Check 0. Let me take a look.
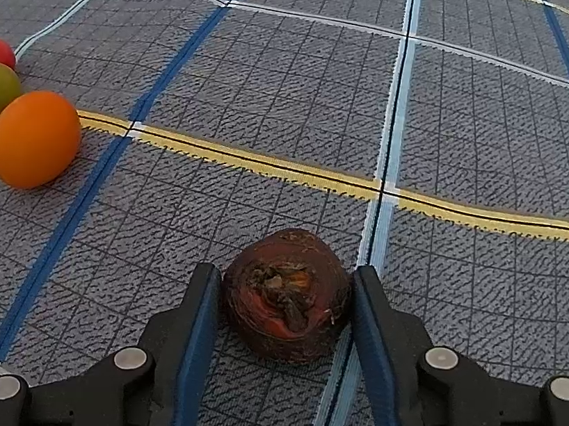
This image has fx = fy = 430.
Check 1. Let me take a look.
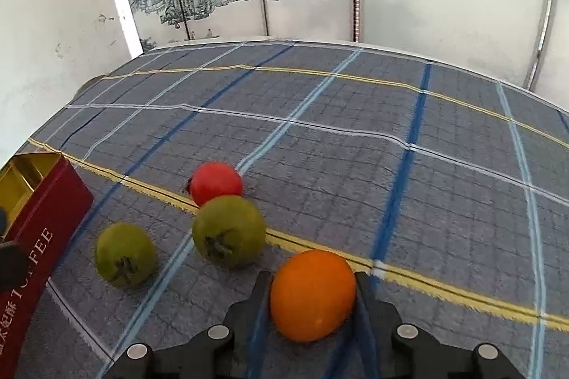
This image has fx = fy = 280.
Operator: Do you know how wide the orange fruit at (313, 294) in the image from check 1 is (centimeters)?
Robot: 3.3
